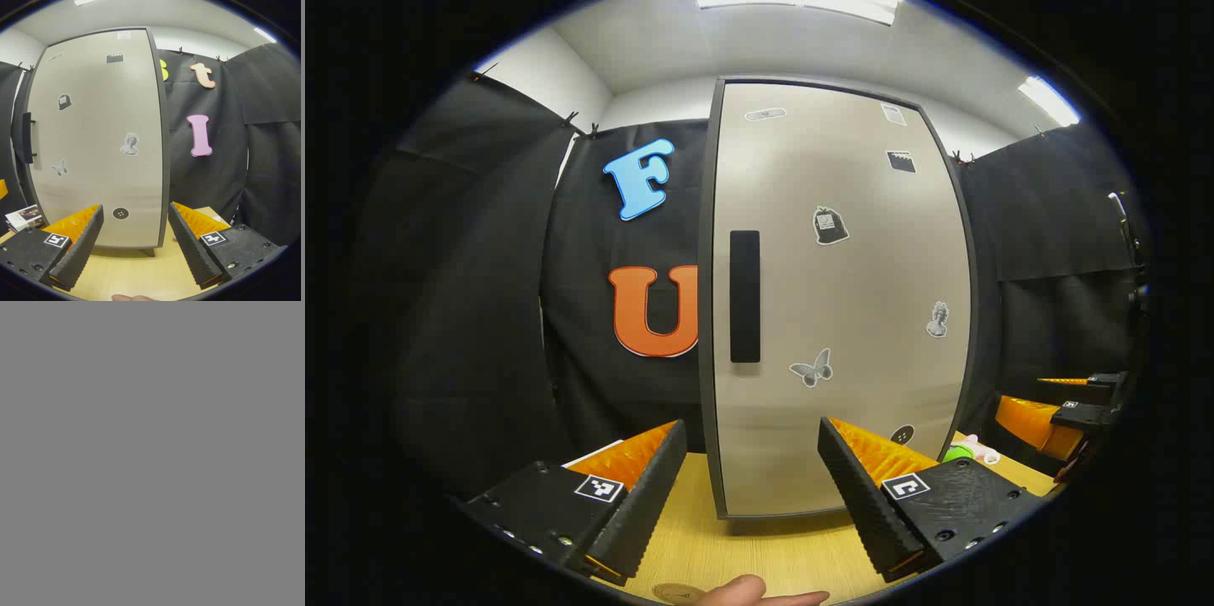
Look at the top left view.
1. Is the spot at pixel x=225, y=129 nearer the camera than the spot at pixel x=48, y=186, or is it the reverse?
The spot at pixel x=48, y=186.
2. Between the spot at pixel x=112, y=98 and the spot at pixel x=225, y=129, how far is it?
69.0 centimetres.
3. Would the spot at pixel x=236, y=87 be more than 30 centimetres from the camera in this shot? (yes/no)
Yes.
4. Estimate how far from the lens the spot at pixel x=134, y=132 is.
24.8 centimetres.
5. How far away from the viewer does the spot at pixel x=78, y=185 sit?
24.5 centimetres.
